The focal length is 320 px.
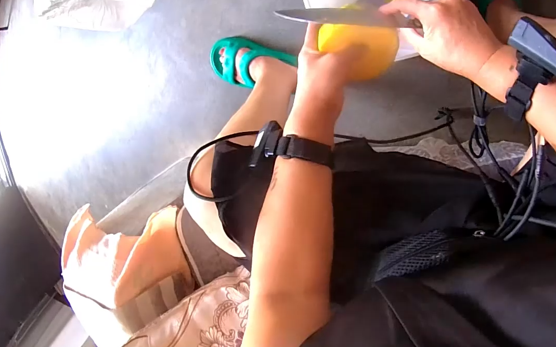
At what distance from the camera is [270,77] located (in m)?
0.671

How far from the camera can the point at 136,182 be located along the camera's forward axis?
1.227 m

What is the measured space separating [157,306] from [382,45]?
56.3cm

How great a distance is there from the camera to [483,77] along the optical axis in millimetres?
262

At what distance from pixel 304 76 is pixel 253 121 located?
0.576 feet

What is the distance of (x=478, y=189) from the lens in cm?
32.5

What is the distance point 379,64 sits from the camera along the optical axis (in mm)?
383

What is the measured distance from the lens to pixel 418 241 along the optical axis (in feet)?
1.007

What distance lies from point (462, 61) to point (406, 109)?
469mm

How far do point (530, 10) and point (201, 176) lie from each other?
779 millimetres

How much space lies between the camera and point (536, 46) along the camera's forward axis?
0.193 m

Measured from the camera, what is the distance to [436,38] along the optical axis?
0.900 ft

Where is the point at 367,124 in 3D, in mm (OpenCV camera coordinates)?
(222, -126, 785)

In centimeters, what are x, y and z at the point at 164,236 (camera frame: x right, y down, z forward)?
(-20.4, 10.4, 53.4)

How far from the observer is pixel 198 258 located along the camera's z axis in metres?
0.556

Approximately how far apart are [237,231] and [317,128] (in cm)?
15.4

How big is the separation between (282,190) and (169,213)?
11.08 inches

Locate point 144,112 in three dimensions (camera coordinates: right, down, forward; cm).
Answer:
(-48.4, -21.9, 106.1)
